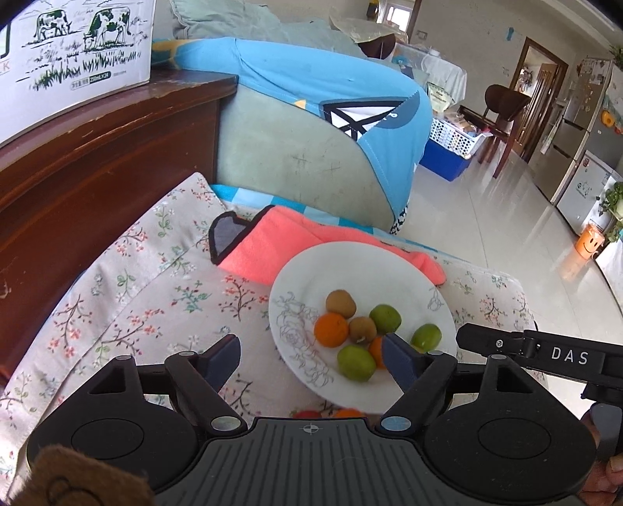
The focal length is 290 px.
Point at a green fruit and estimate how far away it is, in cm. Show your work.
Pixel: (355, 362)
Endpoints: (346, 377), (365, 349)
Span in pixels = √((365 − 346)² + (377 − 349)²) = 34 px
True span ≈ 2.9 cm
Distance = focal length × true span / span in pixels = 290 × 2.9 / 34 = 24.7 cm
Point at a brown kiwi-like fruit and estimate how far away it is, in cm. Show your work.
Pixel: (340, 303)
Endpoints: (327, 297), (356, 308)
Span in pixels = √((356 − 327)² + (308 − 297)²) = 31 px
True span ≈ 3.0 cm
Distance = focal length × true span / span in pixels = 290 × 3.0 / 31 = 28.1 cm
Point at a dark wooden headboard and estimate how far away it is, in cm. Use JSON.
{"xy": [78, 178], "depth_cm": 19.1}
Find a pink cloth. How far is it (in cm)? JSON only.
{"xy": [284, 232], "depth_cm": 33.7}
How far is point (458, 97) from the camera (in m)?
1.841
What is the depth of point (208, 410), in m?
0.064
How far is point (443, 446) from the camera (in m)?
0.047
